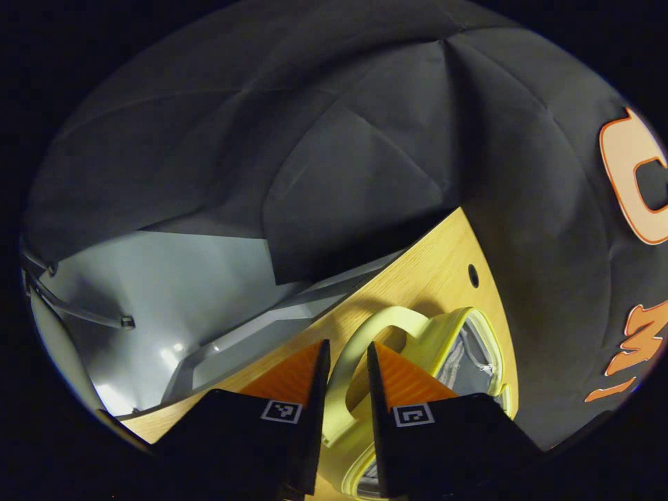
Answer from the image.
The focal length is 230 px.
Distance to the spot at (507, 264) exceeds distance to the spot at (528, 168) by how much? 145 mm
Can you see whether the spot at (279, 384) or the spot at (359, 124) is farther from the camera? the spot at (359, 124)
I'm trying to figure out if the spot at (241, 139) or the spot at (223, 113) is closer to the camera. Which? the spot at (223, 113)
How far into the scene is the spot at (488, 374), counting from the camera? 242 mm
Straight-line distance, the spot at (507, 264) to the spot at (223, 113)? 789 mm
